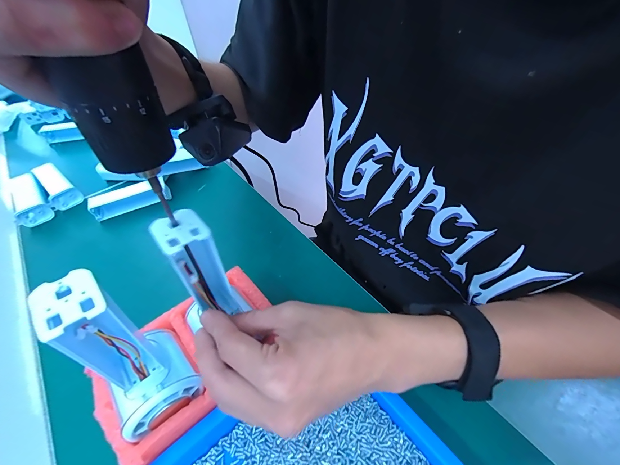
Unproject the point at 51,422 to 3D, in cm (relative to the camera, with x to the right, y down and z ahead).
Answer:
(-22.6, 16.6, 24.3)

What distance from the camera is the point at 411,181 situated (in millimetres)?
250

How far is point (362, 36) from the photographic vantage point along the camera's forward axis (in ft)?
0.660

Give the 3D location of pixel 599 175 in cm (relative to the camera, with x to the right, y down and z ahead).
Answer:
(15.7, -3.1, 15.1)

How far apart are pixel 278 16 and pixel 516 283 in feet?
0.938

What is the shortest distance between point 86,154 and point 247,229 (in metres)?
0.497

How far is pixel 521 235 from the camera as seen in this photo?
19.6 centimetres

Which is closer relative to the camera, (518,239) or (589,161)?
(589,161)

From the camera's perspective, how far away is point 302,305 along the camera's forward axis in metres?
0.182

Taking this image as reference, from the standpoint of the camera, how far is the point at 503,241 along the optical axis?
20.8 cm

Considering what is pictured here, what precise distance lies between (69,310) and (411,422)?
0.761 ft

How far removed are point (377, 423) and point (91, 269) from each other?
0.430 meters

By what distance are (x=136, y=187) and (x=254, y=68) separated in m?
0.253

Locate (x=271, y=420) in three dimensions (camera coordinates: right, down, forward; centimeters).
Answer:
(-2.0, 9.5, 14.0)

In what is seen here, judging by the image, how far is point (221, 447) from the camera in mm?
217

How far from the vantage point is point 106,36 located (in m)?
0.084

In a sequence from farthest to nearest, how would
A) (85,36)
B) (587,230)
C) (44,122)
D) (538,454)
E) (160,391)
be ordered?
(44,122), (538,454), (160,391), (587,230), (85,36)

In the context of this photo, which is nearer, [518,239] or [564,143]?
[564,143]

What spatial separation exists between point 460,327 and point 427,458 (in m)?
0.103

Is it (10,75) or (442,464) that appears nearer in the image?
(10,75)

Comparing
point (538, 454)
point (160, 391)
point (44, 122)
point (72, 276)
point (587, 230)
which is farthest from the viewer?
point (44, 122)

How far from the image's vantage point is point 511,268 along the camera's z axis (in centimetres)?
21.0

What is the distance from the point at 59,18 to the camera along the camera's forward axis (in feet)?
0.244
